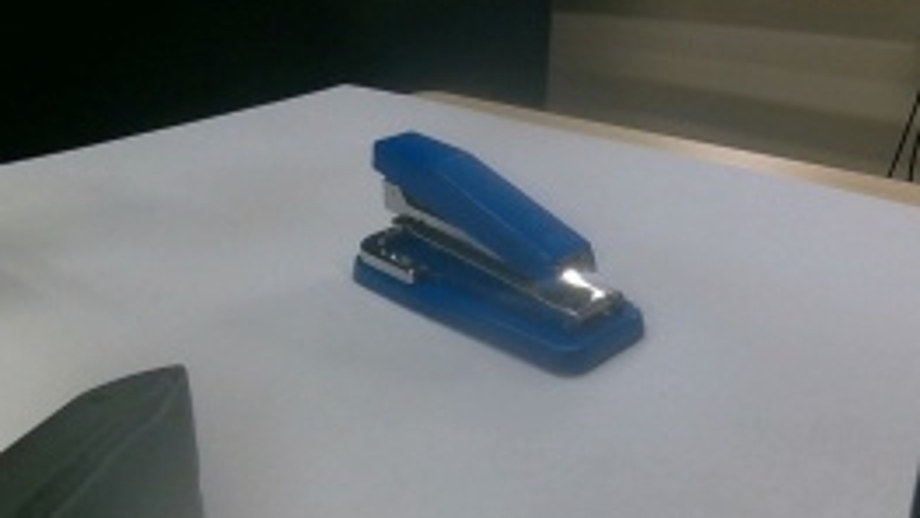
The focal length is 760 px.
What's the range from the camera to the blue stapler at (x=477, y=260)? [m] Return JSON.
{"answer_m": 0.306}
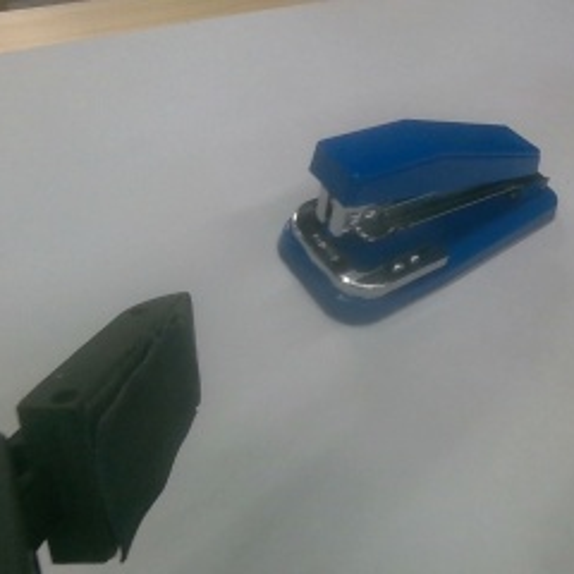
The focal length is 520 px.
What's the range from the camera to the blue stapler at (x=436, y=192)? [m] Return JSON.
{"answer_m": 0.203}
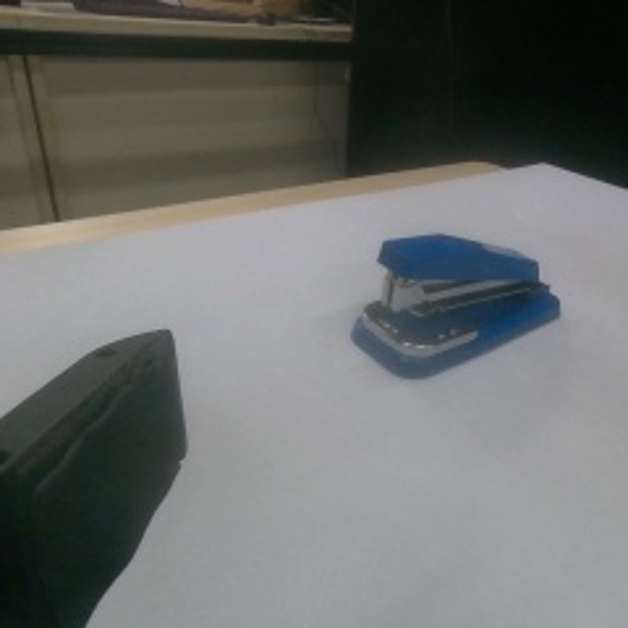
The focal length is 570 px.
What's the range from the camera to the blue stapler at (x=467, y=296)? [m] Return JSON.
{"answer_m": 0.318}
